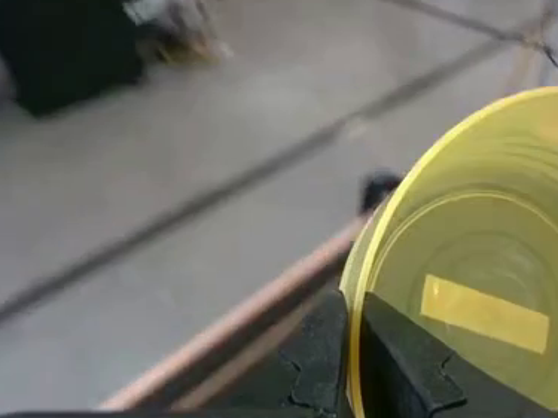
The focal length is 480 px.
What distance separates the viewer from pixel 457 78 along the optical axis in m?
2.58

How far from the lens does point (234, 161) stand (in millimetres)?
2135

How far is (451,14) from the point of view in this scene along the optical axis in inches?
125.00

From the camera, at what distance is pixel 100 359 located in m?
1.45

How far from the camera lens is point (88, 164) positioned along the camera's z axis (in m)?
2.20

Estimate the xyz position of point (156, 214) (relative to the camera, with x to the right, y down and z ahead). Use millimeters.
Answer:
(-473, 25, 1910)

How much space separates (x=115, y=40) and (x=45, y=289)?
1.37 meters

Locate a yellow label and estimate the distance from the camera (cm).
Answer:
(482, 314), 15.2 cm

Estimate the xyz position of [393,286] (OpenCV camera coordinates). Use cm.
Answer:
(3.5, 2.4, 14.6)

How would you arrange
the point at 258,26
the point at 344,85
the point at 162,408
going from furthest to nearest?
1. the point at 258,26
2. the point at 344,85
3. the point at 162,408

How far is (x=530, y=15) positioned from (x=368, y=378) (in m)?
3.70

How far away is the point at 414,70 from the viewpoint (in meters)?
2.66

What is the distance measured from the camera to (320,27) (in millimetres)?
3141

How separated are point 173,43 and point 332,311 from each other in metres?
3.22

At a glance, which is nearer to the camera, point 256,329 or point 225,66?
point 256,329

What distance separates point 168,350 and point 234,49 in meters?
2.06

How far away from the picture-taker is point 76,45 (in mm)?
2391

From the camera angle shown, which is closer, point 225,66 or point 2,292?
point 2,292
